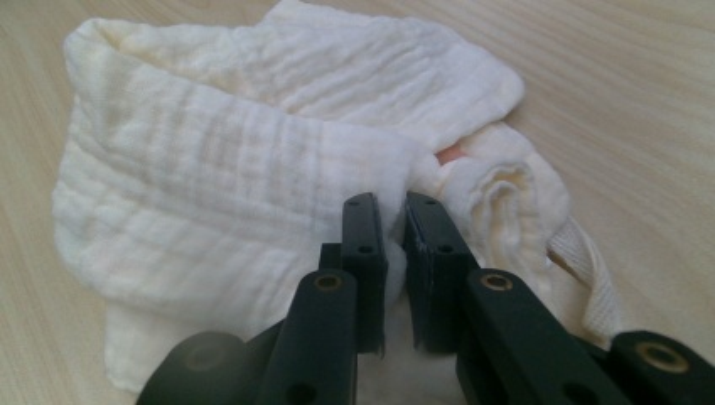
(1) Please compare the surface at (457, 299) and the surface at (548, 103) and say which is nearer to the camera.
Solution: the surface at (457, 299)
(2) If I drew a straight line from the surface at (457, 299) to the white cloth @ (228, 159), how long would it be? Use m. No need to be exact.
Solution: ~0.08 m
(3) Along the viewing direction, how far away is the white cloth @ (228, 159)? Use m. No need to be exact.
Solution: ~0.12 m
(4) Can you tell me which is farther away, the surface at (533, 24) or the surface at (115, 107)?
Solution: the surface at (533, 24)
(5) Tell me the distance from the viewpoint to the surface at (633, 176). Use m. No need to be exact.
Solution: ~0.11 m
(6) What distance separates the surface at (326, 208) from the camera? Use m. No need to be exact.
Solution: ~0.10 m
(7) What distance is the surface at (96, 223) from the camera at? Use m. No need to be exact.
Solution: ~0.11 m
